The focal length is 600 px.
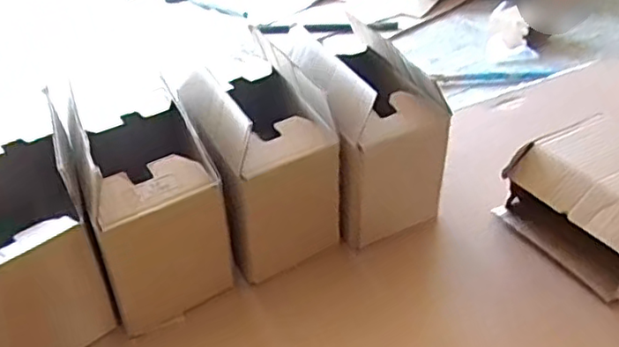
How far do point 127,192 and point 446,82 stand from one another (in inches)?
87.82

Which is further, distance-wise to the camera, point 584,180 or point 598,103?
point 598,103

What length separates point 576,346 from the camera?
0.632 meters

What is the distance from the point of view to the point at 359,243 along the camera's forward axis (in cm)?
75.4

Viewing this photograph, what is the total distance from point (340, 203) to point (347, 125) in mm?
112

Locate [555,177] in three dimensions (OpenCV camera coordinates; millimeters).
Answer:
(296, 5, 727)

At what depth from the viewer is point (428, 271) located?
72.1 cm

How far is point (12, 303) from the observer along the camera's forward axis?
0.574 m

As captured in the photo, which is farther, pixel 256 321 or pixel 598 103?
pixel 598 103

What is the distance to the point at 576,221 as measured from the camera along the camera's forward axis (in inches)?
27.15

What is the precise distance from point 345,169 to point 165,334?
27.4 centimetres

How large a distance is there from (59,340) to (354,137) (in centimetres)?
37.9

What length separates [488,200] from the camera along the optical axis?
32.11 inches

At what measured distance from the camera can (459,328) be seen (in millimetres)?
662

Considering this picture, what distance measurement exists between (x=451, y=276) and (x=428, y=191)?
109 millimetres

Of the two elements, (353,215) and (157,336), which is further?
(353,215)

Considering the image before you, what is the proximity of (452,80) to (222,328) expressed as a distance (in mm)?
2210

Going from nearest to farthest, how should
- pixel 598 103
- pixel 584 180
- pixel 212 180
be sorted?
pixel 212 180 < pixel 584 180 < pixel 598 103

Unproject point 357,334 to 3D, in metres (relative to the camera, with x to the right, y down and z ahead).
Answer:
(0.053, 0.178, 0.669)

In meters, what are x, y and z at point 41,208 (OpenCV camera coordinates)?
(-0.340, 0.044, 0.767)

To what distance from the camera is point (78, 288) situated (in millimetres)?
621

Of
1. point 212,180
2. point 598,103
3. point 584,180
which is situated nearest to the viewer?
point 212,180

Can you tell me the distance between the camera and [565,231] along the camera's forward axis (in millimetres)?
705
